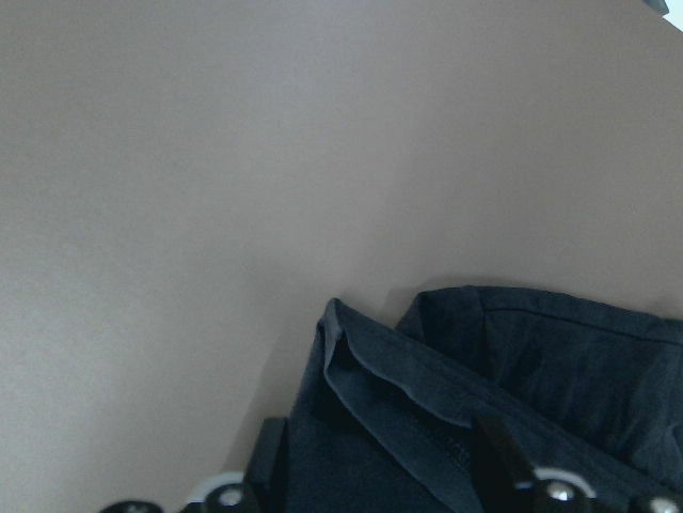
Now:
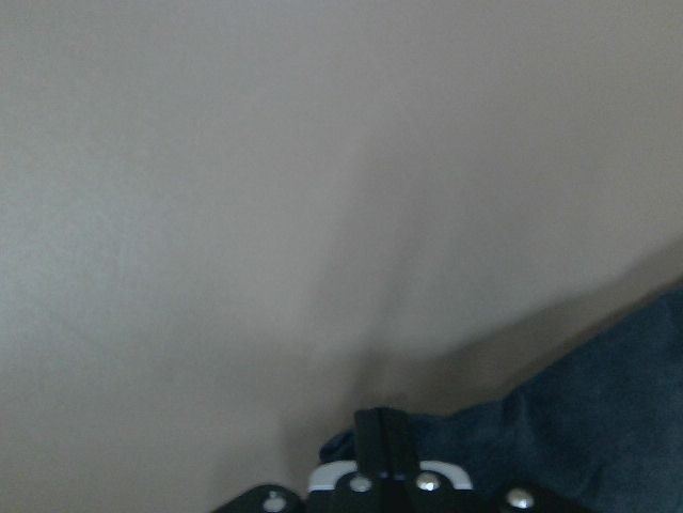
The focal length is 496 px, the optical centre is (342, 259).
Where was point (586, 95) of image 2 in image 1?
out of view
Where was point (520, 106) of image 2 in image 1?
out of view
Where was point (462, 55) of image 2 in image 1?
out of view
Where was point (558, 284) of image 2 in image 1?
out of view
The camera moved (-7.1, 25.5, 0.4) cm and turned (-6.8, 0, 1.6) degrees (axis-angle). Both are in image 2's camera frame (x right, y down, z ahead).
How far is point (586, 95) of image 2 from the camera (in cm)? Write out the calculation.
In image 1: out of view, so can't triangulate
Estimated depth ≈ 21.1 cm
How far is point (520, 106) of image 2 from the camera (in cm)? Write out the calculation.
In image 1: out of view, so can't triangulate
Estimated depth ≈ 20.1 cm
